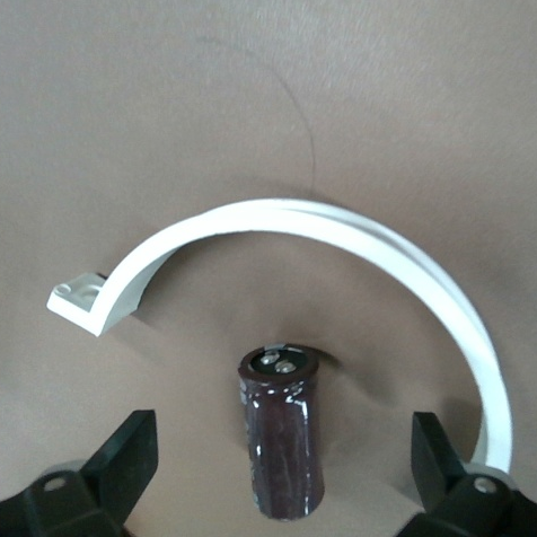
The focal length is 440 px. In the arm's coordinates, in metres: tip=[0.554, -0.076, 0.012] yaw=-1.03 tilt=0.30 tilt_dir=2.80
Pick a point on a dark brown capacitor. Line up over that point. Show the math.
Dark brown capacitor: at (282, 436)
Where the gripper would land: (284, 436)
Offset right in the picture: about 0.001 m
Offset up in the picture: about 0.004 m
Picture right, in the arm's axes = (cos(yaw), sin(yaw)) = (cos(-1.03), sin(-1.03)) = (0.515, -0.857)
Picture up, in the arm's axes = (-sin(yaw), cos(yaw)) = (0.857, 0.515)
Move = offset right * picture right + offset up * picture up = 0.001 * (0.515, -0.857) + 0.004 * (0.857, 0.515) = (0.004, 0.001) m
New position = tip + move = (0.554, -0.076) + (0.004, 0.001) = (0.558, -0.075) m
Distance to move = sqrt(0.004^2 + 0.001^2) = 0.004 m
Lined up before moving (within 0.02 m)? 0.004 < 0.02, so yes
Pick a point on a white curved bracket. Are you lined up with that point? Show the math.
White curved bracket: at (322, 226)
Where the gripper would land: (284, 436)
Offset right in the picture: about 0.017 m
Offset up in the picture: about 0.082 m
Picture right, in the arm's axes = (cos(yaw), sin(yaw)) = (cos(-1.03), sin(-1.03)) = (0.515, -0.857)
Picture up, in the arm's axes = (-sin(yaw), cos(yaw)) = (0.857, 0.515)
Move = offset right * picture right + offset up * picture up = 0.017 * (0.515, -0.857) + 0.082 * (0.857, 0.515) = (0.079, 0.028) m
New position = tip + move = (0.554, -0.076) + (0.079, 0.028) = (0.633, -0.048) m
Distance to move = sqrt(0.079^2 + 0.028^2) = 0.084 m
Lined up (within 0.02 m)? 0.084 >= 0.02, so no
